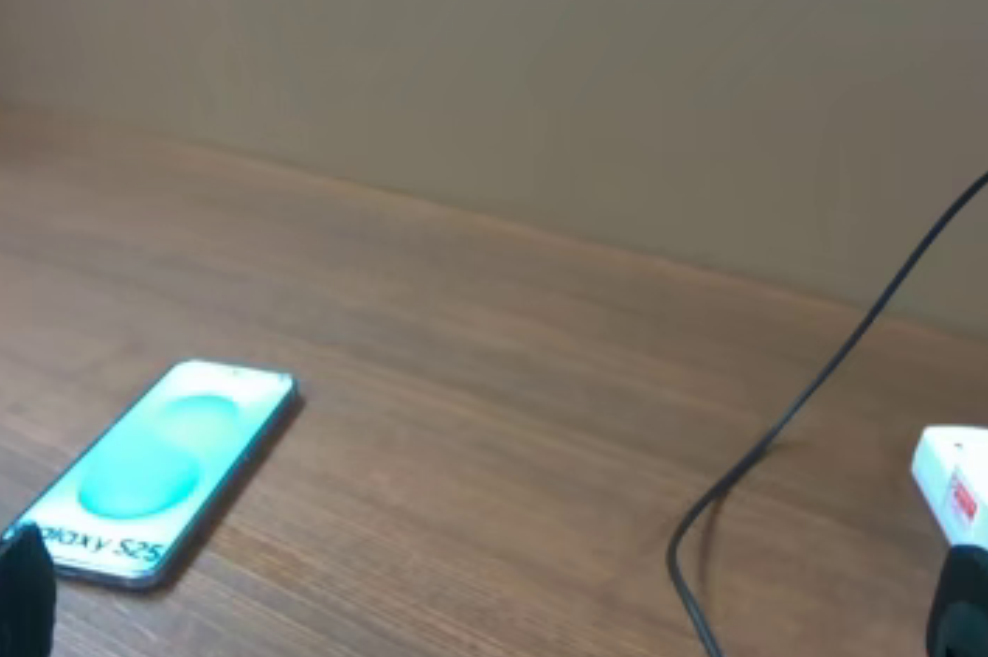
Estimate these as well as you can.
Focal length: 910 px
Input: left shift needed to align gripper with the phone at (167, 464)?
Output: Yes
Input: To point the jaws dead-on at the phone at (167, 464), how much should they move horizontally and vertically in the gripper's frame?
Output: Left 0.144 m; down 0.177 m
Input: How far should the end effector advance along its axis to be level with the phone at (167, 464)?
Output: 0.250 m
